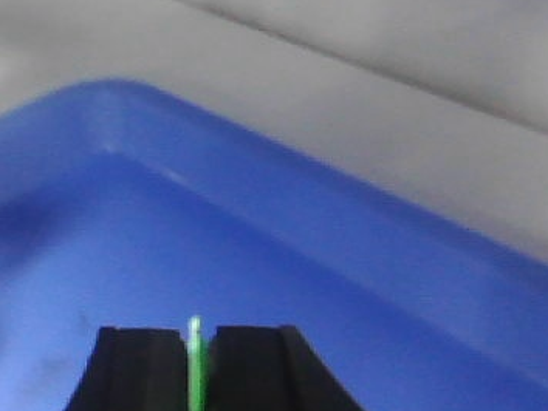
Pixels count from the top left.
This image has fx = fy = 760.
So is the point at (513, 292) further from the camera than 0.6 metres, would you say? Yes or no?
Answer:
No.
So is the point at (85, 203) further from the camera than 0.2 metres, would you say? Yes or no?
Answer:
Yes.
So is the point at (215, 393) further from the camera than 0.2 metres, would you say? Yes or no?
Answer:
No.
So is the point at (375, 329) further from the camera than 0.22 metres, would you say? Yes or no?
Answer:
Yes.
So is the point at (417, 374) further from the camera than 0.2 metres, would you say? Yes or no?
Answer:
Yes.
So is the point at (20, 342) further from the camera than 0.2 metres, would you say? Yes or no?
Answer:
Yes.
